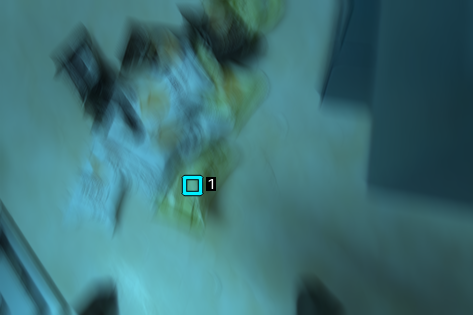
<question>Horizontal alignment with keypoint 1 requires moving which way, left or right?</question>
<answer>Should be left.</answer>
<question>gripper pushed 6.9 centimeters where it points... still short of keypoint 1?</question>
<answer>Yes.</answer>
